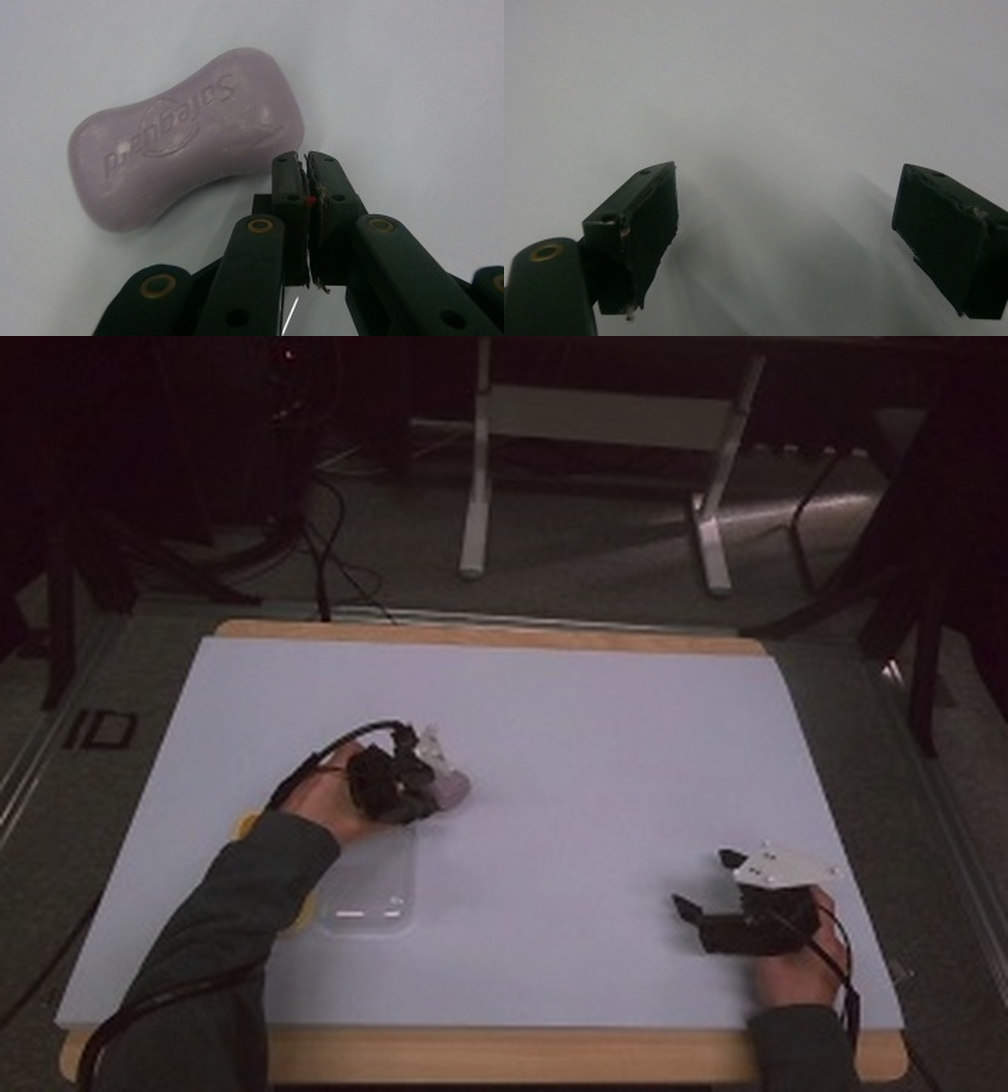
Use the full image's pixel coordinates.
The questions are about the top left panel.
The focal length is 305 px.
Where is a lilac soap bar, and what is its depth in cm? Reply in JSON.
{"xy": [188, 137], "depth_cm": 11.1}
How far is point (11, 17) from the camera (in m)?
0.17
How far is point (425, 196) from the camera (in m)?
0.13
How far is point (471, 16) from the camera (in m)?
0.14
